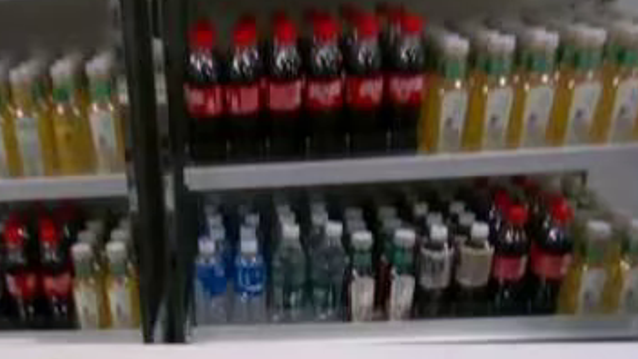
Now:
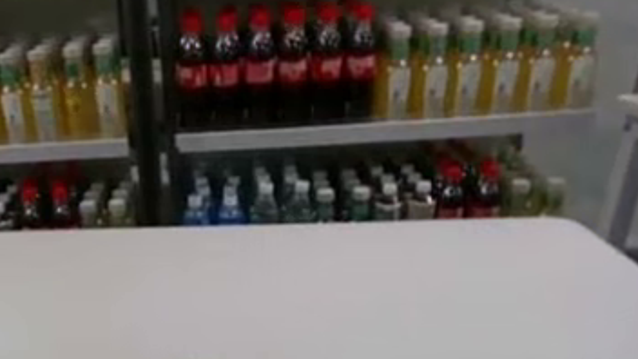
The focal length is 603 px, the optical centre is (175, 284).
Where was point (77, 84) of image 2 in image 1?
[67, 110]
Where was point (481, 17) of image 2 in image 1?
[554, 29]
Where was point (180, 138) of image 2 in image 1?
[189, 174]
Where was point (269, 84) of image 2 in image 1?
[295, 110]
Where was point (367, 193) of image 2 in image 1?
[411, 237]
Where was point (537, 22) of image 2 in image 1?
[624, 35]
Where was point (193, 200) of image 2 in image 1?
[204, 244]
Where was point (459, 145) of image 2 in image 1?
[523, 181]
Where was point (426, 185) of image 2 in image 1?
[484, 229]
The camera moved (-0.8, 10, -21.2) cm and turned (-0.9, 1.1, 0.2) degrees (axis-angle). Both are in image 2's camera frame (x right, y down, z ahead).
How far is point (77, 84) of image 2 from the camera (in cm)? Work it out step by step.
Match in image 1: (67, 110)
Lens distortion: small
With the camera's turn undone = (67, 110) rotated by (0.9, -1.1, -0.2) degrees = (54, 99)
Shift in x = 54 - 77 = -23 px
Pixels from centre = 54 - 175 = -121 px
Depth = (focal length · move right - pixels from centre · move ahead) / shift = (603 · (-0.8) - (-121) · (-21.2)) / (-23) = (-482.4 - 2565.2) / (-23) = -3047.6 / (-23) = 132.5 cm
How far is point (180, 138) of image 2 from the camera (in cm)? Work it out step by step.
Match in image 1: (189, 174)
Lens distortion: small
With the camera's turn undone = (189, 174) rotated by (0.9, -1.1, -0.2) degrees = (177, 164)
Shift in y = 164 - 138 = 26 px
Pixels from centre = 164 - 284 = -120 px
Depth = (focal length · move down - pixels from centre · move ahead) / shift = (603 · 10 - (-120) · (-21.2)) / 26 = (6030 - 2544) / 26 = 3486 / 26 = 134.1 cm
